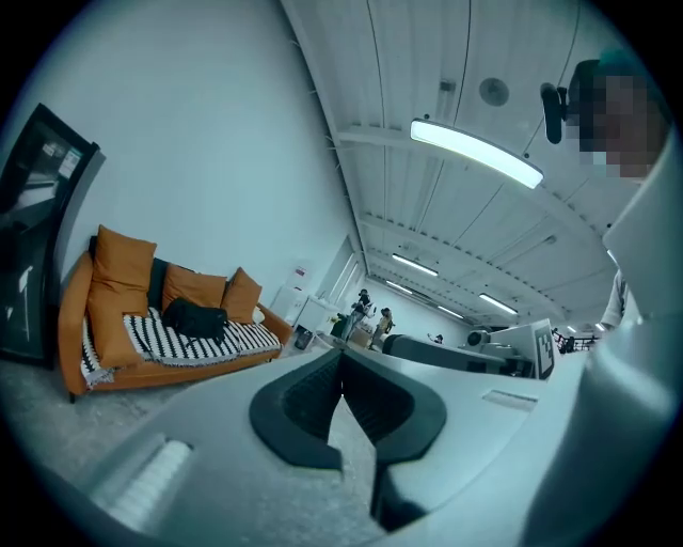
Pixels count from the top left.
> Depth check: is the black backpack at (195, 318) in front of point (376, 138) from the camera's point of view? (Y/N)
Y.
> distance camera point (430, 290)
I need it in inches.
193.0 inches.
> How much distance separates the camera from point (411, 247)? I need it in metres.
3.670 metres.
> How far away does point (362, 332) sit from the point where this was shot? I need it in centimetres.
430.7 centimetres.
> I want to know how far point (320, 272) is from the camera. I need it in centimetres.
321.9 centimetres.
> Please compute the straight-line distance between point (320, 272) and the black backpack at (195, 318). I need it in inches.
98.8 inches.
